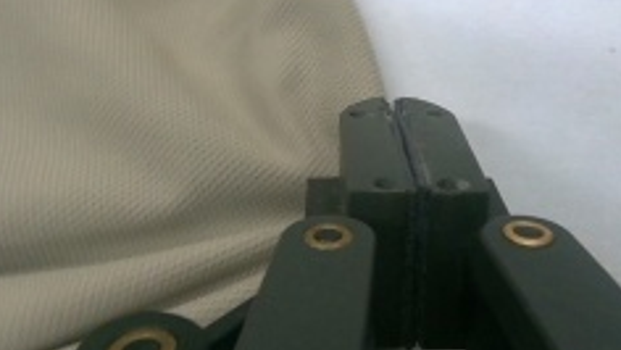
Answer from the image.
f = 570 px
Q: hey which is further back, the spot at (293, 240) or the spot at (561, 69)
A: The spot at (561, 69)
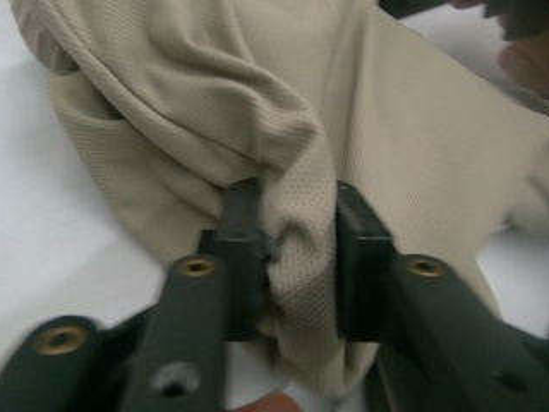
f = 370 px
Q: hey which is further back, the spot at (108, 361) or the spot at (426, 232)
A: The spot at (426, 232)
